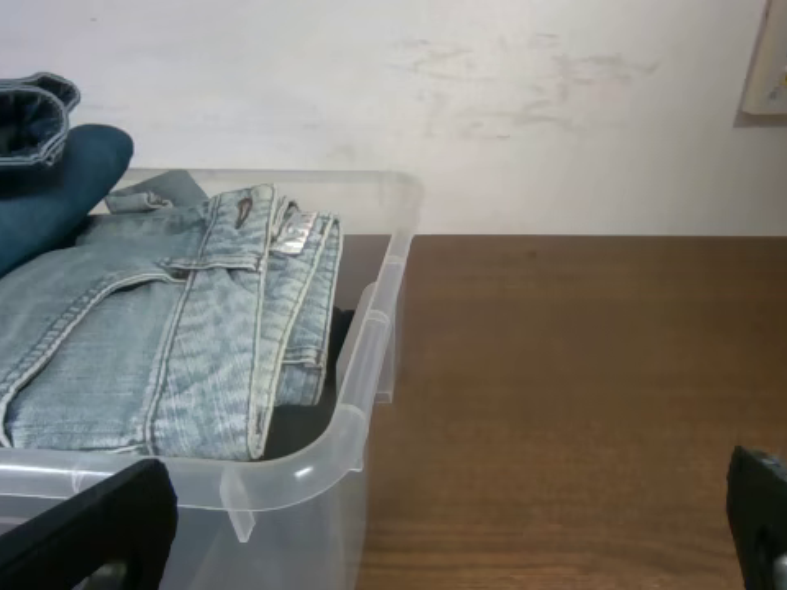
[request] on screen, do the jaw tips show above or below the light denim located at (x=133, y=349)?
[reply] Below.
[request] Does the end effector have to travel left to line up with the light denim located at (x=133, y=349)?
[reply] Yep.
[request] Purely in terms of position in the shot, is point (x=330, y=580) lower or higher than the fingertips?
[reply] Lower.
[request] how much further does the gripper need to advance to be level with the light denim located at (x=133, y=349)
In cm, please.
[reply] 12.2 centimeters.
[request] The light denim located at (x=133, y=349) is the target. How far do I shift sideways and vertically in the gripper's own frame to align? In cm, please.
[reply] Left: 12.6 centimeters; down: 4.5 centimeters.
